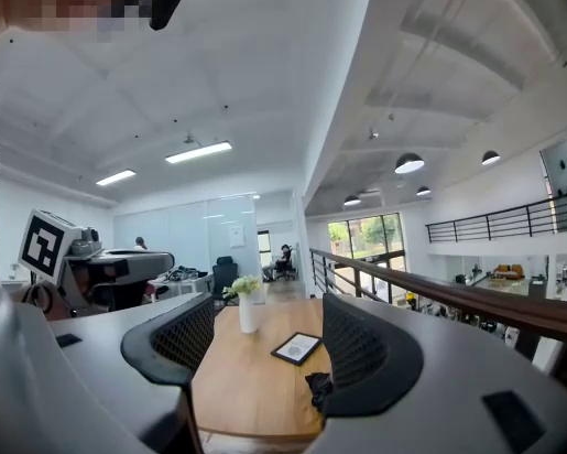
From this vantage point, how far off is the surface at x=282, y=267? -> 513.4 centimetres
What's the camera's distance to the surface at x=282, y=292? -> 413.6 centimetres
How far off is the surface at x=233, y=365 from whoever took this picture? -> 58.1 centimetres
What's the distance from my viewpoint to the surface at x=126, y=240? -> 347.2 centimetres
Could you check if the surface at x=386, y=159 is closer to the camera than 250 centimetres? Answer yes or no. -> no
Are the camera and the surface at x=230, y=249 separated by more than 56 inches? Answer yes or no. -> yes
